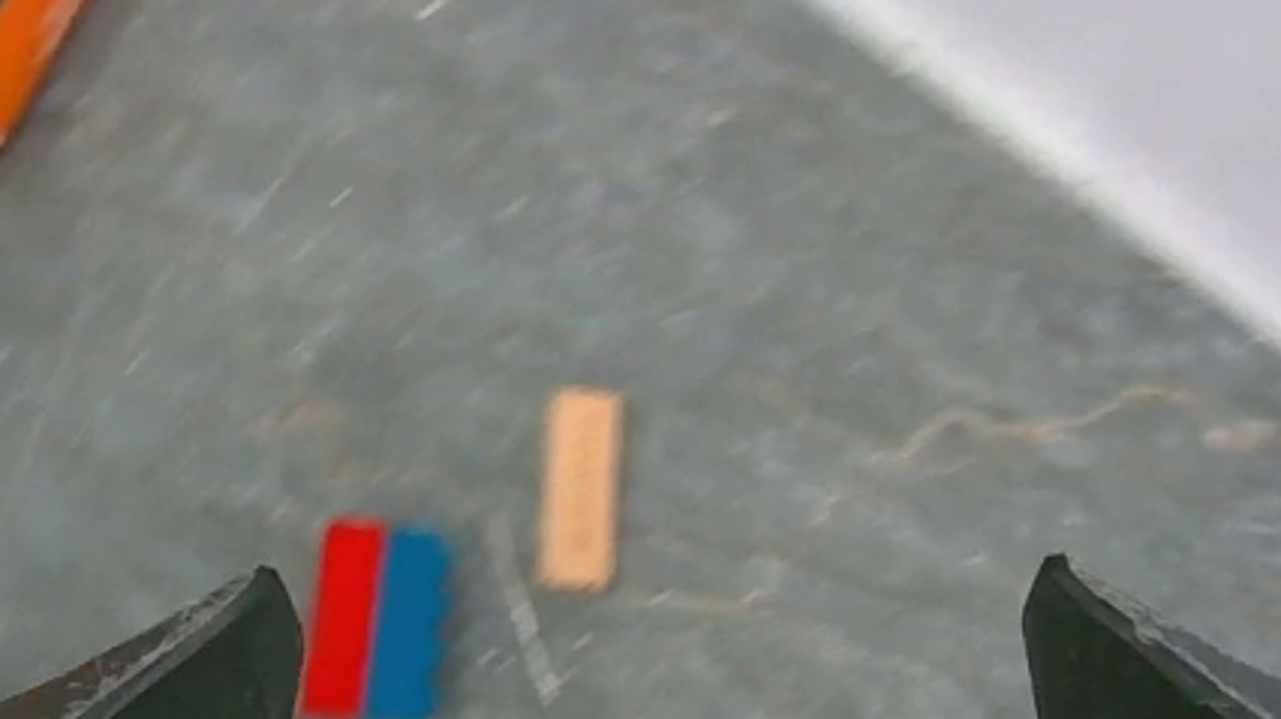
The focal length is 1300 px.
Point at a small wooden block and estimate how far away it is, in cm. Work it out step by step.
Pixel: (587, 416)
Opposite edges: (574, 586), (587, 388)
Size in pixels = √((587 - 574)² + (586 - 388)²) = 198 px
Real size ≈ 7.5 cm
Depth = focal length · real size / size in pixels = 1300 · 7.5 / 198 = 49.2 cm
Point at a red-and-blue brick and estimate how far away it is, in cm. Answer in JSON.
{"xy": [383, 567], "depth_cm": 43.1}
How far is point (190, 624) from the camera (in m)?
0.124
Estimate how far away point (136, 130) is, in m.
0.483
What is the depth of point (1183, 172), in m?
0.594
